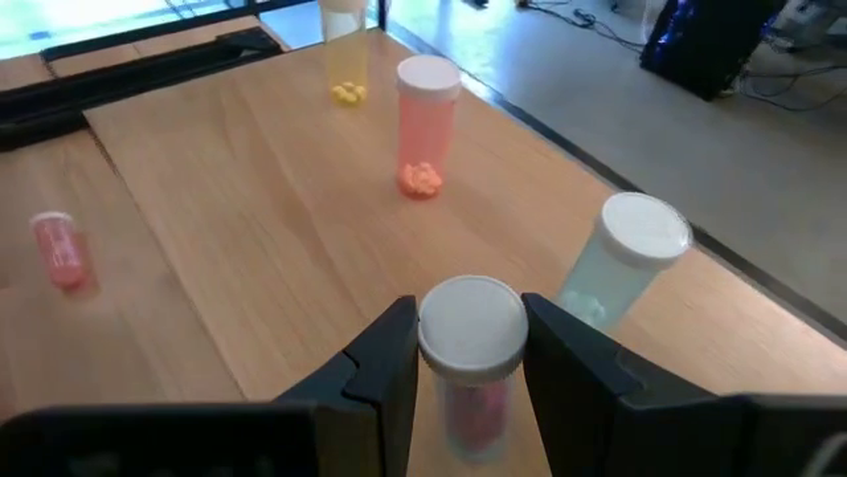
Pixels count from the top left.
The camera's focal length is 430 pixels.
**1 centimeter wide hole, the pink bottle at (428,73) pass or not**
no

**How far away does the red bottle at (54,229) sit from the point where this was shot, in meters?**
0.331 meters

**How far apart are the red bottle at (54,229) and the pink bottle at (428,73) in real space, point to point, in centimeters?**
34.0 centimeters

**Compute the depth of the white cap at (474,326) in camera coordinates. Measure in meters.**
0.097 meters

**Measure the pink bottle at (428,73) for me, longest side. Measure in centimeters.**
6.4 centimeters

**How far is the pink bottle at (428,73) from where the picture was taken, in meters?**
0.169 meters

